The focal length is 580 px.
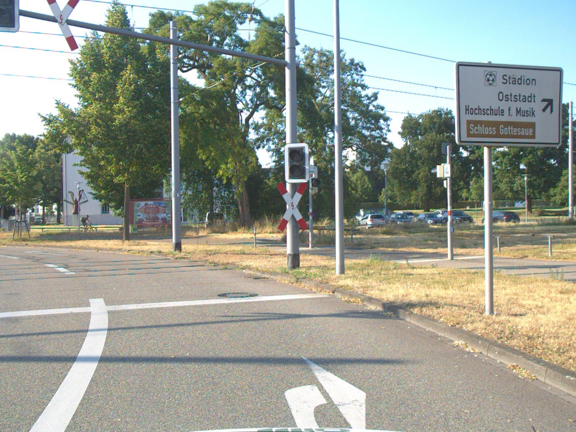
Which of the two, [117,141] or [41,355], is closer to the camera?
[41,355]

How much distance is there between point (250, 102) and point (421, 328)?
25270 millimetres

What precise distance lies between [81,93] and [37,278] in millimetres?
14713

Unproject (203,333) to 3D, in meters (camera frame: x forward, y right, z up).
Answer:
(7.45, -1.08, -1.44)

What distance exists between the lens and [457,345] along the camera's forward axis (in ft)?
22.9

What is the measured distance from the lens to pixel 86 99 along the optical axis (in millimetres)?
27631

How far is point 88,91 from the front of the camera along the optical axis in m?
27.1

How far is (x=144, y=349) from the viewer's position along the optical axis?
671 centimetres

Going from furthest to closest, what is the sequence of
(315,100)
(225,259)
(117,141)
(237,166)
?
(315,100)
(237,166)
(117,141)
(225,259)

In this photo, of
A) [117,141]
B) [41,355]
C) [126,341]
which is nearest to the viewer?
[41,355]

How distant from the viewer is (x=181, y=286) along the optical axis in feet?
41.3

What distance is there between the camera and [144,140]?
91.2 ft

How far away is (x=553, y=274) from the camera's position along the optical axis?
13111 millimetres

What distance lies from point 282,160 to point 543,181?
159 feet

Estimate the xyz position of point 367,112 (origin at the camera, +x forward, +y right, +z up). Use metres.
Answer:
(44.14, 6.04, 7.50)

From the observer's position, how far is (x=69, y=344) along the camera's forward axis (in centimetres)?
692

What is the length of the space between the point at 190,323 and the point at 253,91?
27387 mm

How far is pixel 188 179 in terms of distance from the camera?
42914 mm

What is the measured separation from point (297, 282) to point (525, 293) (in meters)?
4.84

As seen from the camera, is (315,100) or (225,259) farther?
(315,100)

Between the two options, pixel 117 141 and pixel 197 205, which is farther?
pixel 197 205

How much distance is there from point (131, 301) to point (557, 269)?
399 inches

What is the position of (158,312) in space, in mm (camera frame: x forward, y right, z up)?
(9140, -2050, -1449)
